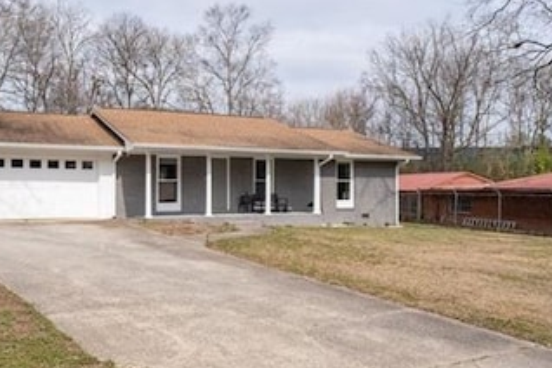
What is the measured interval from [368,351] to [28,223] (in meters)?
11.4

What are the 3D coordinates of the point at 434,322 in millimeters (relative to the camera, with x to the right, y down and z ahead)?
(1642, 1457, 6607)

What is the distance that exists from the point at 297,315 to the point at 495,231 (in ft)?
63.3

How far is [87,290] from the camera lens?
701cm

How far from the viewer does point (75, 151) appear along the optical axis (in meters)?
15.7

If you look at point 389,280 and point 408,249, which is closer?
point 389,280

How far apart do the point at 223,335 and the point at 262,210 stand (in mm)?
13386

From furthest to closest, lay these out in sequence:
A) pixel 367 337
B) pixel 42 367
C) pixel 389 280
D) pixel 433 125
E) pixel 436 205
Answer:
pixel 433 125 → pixel 436 205 → pixel 389 280 → pixel 367 337 → pixel 42 367

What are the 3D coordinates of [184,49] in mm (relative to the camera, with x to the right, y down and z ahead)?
(-6058, -8859, 38853)

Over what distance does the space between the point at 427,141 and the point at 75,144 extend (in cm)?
3171

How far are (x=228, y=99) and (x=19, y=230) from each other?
27253 millimetres

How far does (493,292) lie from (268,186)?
10.8 metres

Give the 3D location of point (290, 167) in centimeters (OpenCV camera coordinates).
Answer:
(42, -54, 1975)

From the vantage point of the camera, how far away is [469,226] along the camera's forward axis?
26.6 m

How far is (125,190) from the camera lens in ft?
54.7

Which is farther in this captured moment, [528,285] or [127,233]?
[127,233]

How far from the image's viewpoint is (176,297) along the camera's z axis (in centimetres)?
700

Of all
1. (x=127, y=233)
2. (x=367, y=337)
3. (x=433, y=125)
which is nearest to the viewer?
(x=367, y=337)

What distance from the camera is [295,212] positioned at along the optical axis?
64.1 feet

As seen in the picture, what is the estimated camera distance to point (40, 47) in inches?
1328

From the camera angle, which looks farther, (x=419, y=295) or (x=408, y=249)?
(x=408, y=249)

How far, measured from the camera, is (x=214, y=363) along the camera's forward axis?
4688 millimetres

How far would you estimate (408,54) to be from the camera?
42.4m
